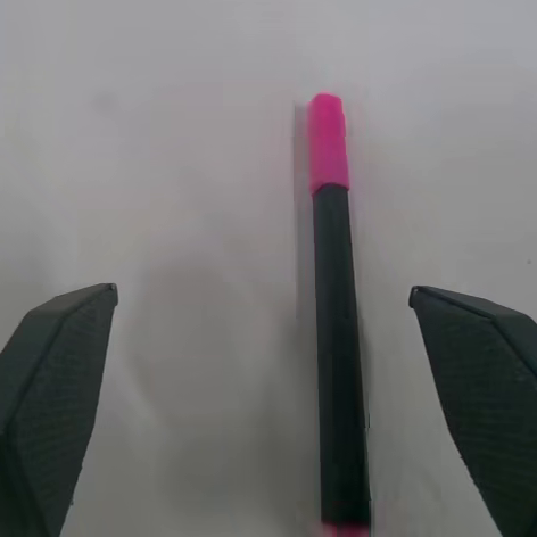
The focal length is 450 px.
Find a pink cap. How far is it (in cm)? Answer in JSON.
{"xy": [325, 142], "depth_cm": 13.4}
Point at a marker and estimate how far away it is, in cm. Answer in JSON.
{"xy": [338, 344], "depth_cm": 11.3}
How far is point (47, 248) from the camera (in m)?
0.122
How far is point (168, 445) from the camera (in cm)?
10.8
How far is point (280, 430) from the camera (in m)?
0.113
